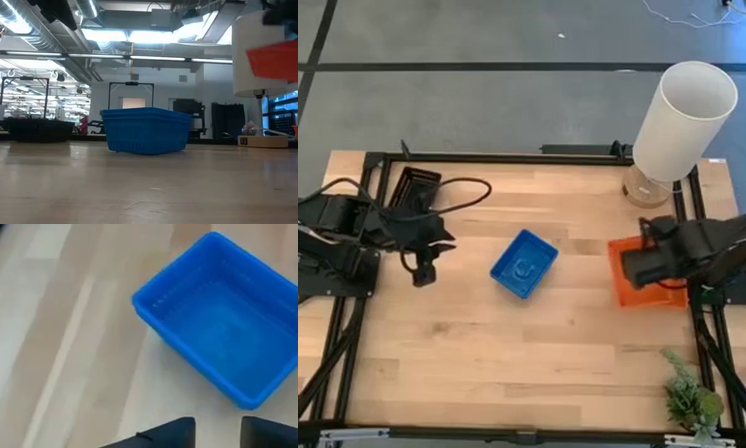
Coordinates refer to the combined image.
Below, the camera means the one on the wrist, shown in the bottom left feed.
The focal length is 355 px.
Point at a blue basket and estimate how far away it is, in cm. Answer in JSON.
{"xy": [233, 317], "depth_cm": 38.6}
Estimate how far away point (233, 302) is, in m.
0.393
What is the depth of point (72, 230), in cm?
49.2
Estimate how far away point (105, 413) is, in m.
0.380
